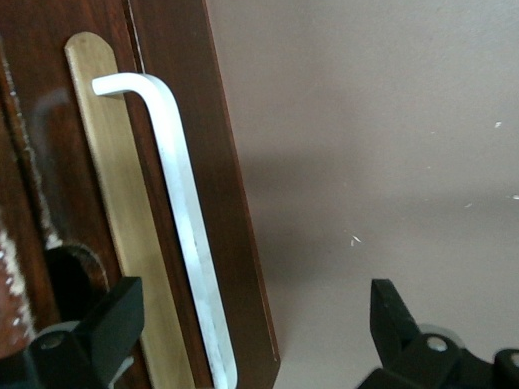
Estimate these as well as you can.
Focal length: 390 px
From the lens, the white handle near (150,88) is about 162mm away.
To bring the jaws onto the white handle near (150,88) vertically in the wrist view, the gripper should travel 89mm up.
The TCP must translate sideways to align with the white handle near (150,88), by 44mm left.
